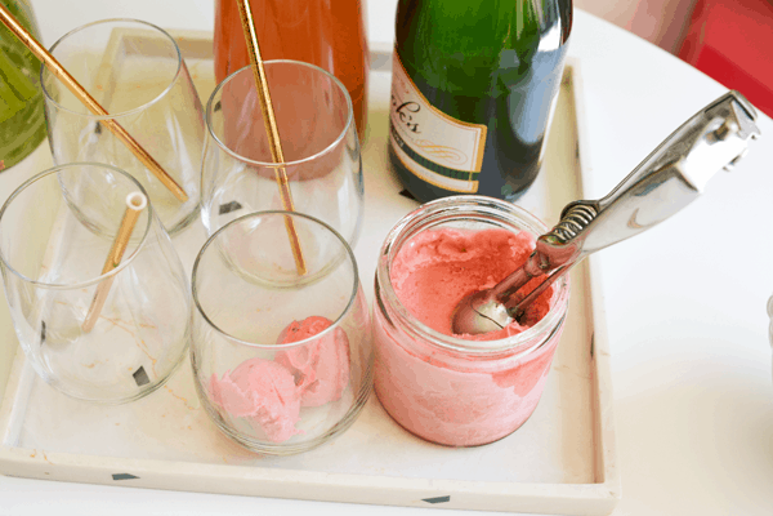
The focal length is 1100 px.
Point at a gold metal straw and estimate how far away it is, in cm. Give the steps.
Position in the image: (115, 256)
Edge pixels: (85, 332), (139, 192)
Size in pixels = sqrt((139 - 85)**2 + (332 - 192)**2) = 150 px
Real size ~ 7.3 cm
Depth = focal length * real size / size in pixels = 1100 * 7.3 / 150 = 53.5 cm
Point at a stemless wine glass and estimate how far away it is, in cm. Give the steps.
Position in the image: (281, 333)
Edge pixels: (266, 212), (294, 452)
Size in pixels = sqrt((294 - 266)**2 + (452 - 212)**2) = 242 px
Real size ~ 12.5 cm
Depth = focal length * real size / size in pixels = 1100 * 12.5 / 242 = 56.8 cm
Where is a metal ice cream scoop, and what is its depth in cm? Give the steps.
Position in the image: (622, 208)
Edge pixels: (455, 332), (754, 110)
Size in pixels = sqrt((754 - 455)**2 + (332 - 110)**2) = 372 px
Real size ~ 15.6 cm
Depth = focal length * real size / size in pixels = 1100 * 15.6 / 372 = 46.1 cm
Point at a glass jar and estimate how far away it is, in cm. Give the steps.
Position in the image: (456, 364)
Edge pixels: (456, 196), (461, 444)
Size in pixels = sqrt((461 - 456)**2 + (444 - 196)**2) = 248 px
Real size ~ 12.5 cm
Depth = focal length * real size / size in pixels = 1100 * 12.5 / 248 = 55.4 cm
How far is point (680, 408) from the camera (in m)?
0.63
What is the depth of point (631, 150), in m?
0.75
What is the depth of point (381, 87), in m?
0.77
